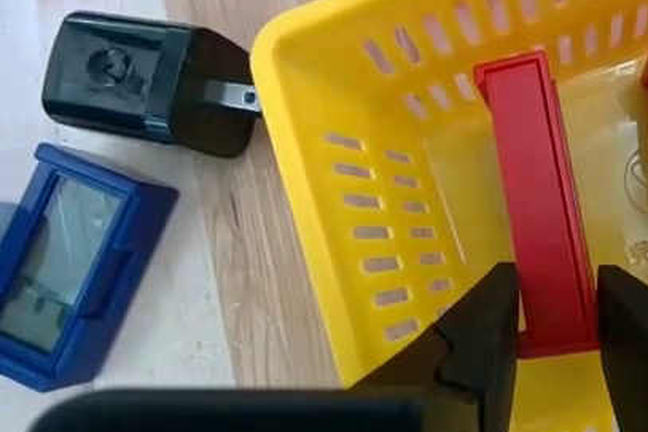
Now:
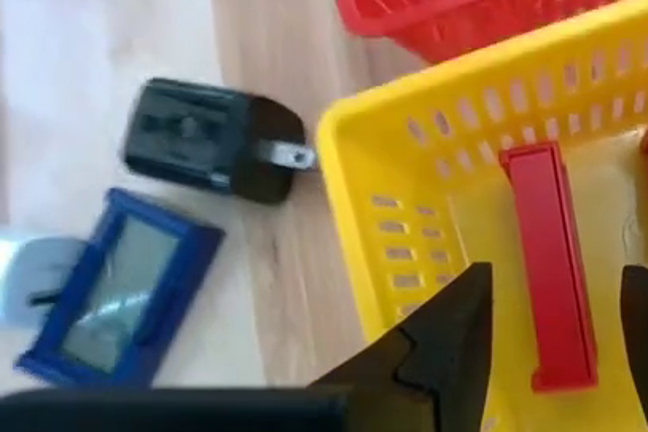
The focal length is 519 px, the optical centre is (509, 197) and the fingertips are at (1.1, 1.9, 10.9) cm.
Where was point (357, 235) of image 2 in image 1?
[305, 176]
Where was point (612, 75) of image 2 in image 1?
out of view
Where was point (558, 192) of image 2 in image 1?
[546, 115]
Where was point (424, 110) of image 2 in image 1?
[384, 29]
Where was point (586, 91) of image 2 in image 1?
[578, 6]
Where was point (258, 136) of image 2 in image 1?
[203, 76]
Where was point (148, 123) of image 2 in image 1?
[69, 63]
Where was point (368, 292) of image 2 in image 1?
[319, 242]
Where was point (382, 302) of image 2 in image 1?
[339, 254]
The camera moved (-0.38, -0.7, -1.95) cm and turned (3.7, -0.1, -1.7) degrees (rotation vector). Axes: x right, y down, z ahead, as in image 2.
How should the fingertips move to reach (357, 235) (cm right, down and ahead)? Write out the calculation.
Same point in image 1: (305, 176)
Lens distortion: small
With the camera's turn undone = (305, 176) rotated by (-3.7, 0.1, 1.7) degrees = (306, 204)
Parallax in x = 306 - 357 = -51 px
Pixels from centre = 306 - 509 = -203 px
Depth = (focal length × move right - pixels from centre × move ahead) / parallax = (519 × (-0.38) - (-203) × (-1.95)) / (-51) = (-197.22 - 395.85) / (-51) = -593.07 / (-51) = 11.6 cm
Right of the camera = (x - centre x) × depth / focal length = (357 - 509) × 11.6 / 519 = -3.4 cm
Down from the camera = (y - centre y) × depth / focal length = (235 - 197) × 11.6 / 519 = 0.8 cm
Offset = (right, down, depth) - fingertips = (-3.4, 0.8, 11.6) - (1.1, 1.9, 10.9) = (-4.5, -1.1, 0.7) cm
Between the fingers? maybe
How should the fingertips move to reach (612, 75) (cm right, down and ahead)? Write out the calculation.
Same point in image 1: out of view, so can't triangulate
Depth ≈ 13.5 cm
Right of the camera = (x - centre x) × depth / focal length = (612 - 509) × 13.5 / 519 = 2.7 cm
Down from the camera = (y - centre y) × depth / focal length = (75 - 197) × 13.5 / 519 = -3.2 cm
Offset = (right, down, depth) - fingertips = (2.7, -3.2, 13.5) - (1.1, 1.9, 10.9) = (1.6, -5.1, 2.6) cm
Between the fingers? no
